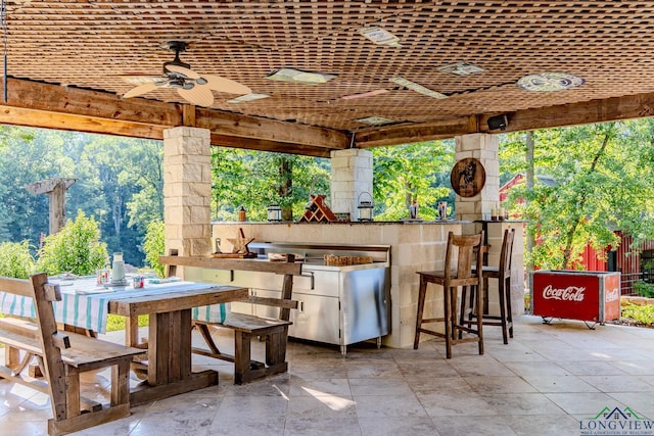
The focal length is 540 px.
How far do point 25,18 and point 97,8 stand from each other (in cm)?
58

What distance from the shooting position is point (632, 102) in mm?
5887

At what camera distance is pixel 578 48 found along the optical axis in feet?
13.6

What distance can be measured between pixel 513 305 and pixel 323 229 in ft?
9.50

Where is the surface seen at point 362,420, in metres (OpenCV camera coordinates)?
(0.22, 1.24, 3.29)

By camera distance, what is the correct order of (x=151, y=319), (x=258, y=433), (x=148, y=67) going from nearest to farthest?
(x=258, y=433), (x=151, y=319), (x=148, y=67)

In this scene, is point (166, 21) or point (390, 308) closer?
point (166, 21)

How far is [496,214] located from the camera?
7.00m

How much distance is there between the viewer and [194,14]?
11.3ft

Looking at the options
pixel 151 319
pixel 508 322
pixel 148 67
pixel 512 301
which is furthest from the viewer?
pixel 512 301

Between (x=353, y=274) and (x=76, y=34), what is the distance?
9.67 feet

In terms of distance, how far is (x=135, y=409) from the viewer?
349 cm

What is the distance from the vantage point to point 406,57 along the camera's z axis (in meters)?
4.39

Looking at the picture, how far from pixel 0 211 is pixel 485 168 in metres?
19.2

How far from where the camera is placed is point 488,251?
6.72m

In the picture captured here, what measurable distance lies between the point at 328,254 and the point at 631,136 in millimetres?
7006

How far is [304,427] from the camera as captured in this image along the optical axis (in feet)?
10.5

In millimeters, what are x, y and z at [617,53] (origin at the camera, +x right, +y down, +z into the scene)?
(2324, -1315, 4309)

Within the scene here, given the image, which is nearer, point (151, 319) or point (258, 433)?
point (258, 433)

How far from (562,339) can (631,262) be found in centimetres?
764

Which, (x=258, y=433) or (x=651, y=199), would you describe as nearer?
(x=258, y=433)

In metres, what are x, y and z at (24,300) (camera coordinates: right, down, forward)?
(-2.13, 0.58, 3.79)

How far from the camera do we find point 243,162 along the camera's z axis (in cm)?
1231
